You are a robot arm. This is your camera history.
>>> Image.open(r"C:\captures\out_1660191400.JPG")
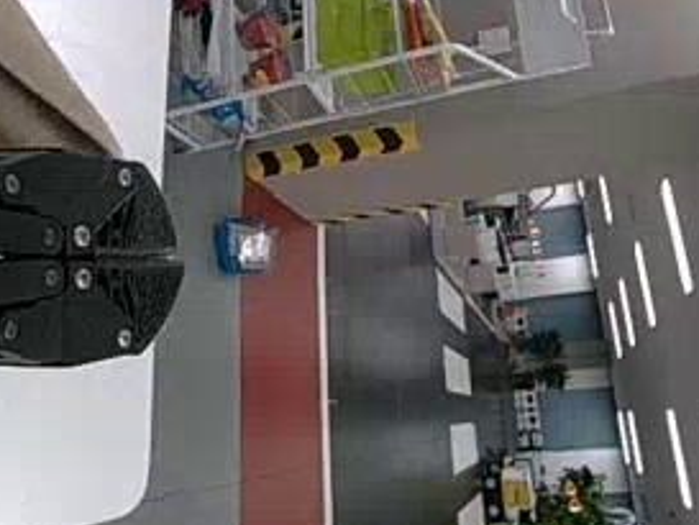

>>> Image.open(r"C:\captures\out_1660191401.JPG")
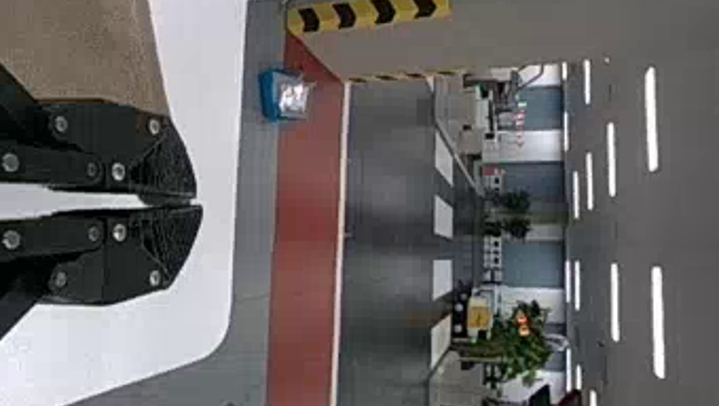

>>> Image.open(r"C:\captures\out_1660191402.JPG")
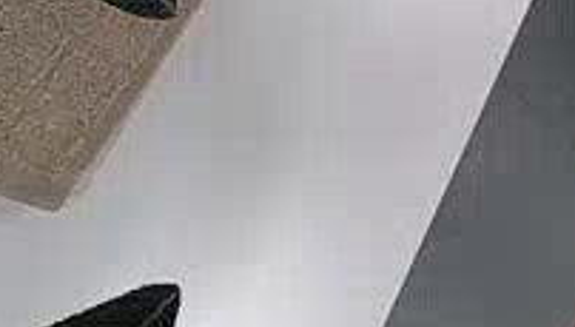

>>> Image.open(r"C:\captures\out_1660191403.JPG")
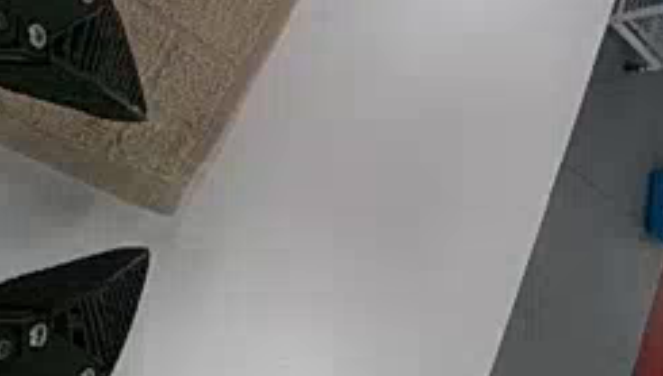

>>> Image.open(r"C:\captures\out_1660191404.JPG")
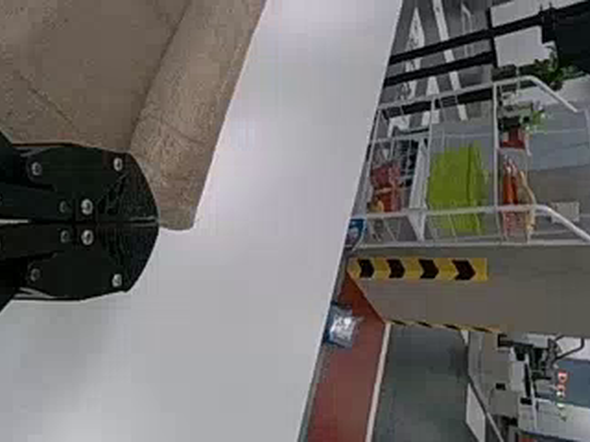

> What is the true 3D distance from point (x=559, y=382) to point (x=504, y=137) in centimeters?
Approximately 1172 cm
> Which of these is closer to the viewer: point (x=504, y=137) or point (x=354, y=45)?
Point (x=354, y=45)
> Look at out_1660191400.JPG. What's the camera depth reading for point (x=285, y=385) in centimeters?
Approximately 266 cm
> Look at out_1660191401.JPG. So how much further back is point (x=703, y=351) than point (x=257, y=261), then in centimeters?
Approximately 216 cm
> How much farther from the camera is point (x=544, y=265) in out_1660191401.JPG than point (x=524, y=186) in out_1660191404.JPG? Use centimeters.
1179 cm
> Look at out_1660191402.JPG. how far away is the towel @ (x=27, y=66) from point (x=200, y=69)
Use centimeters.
Approximately 7 cm
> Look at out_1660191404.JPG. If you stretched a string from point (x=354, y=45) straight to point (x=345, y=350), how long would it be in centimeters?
Approximately 208 cm
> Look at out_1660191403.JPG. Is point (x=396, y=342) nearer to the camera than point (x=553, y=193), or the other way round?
Point (x=396, y=342)
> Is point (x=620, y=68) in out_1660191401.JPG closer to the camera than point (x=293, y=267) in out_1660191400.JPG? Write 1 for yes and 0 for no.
0
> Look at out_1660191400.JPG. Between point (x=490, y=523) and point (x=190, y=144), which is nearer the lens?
Point (x=190, y=144)
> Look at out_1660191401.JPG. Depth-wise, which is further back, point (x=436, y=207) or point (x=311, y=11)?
Point (x=436, y=207)
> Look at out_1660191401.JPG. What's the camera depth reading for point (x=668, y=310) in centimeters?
Approximately 508 cm
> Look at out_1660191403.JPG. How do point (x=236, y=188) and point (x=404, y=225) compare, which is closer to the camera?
Point (x=236, y=188)
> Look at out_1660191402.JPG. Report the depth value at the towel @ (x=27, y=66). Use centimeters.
Approximately 26 cm
